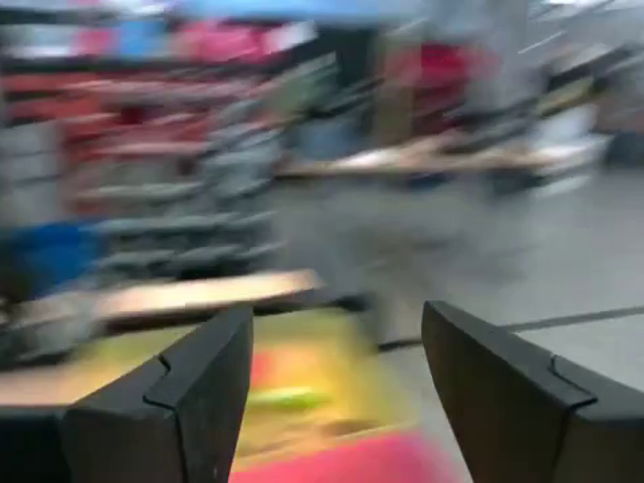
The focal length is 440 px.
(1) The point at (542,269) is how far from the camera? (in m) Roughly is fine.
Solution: 2.9 m
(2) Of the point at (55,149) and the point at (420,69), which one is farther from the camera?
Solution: the point at (420,69)
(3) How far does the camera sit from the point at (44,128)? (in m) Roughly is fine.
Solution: 2.2 m
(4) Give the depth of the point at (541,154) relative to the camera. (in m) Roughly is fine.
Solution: 3.7 m
